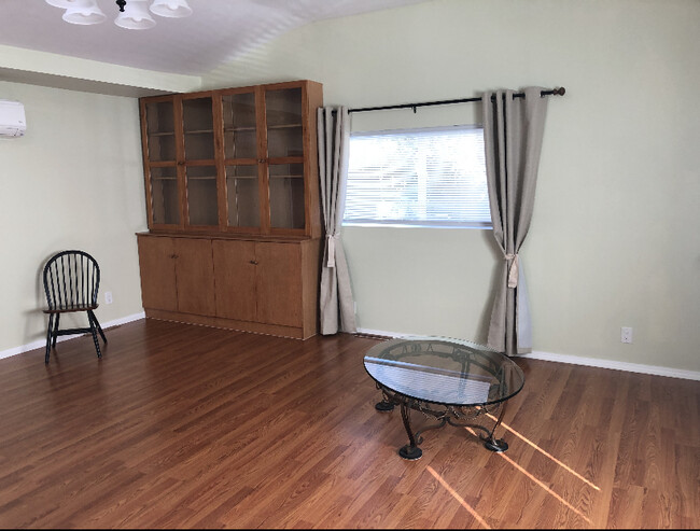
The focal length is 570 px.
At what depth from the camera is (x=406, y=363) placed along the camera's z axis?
10.4ft

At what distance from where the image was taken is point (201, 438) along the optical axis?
3008 mm

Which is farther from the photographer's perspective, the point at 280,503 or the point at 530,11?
the point at 530,11

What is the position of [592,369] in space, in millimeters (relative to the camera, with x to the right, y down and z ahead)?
(1686, 725, 3957)

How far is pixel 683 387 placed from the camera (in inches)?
142

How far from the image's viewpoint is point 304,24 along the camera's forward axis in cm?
479

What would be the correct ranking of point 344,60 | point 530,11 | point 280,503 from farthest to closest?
point 344,60
point 530,11
point 280,503

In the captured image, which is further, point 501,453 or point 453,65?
point 453,65

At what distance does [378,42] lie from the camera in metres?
4.51

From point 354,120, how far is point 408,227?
1.01 meters

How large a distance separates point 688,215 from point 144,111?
4654 millimetres

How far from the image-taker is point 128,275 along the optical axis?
5.51 metres

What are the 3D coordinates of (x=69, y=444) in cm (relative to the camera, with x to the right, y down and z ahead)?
(-147, 93, 298)

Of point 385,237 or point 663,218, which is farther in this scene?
point 385,237

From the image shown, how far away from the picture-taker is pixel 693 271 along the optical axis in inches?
145

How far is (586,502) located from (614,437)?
0.68m

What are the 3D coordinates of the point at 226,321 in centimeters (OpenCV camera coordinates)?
(-112, 51, 517)

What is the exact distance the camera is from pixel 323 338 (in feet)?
15.8

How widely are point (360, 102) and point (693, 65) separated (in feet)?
7.66

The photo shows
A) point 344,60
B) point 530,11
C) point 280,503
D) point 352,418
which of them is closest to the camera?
point 280,503

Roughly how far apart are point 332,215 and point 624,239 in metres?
2.23

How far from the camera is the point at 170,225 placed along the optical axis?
5531 millimetres

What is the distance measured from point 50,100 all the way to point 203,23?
4.98ft
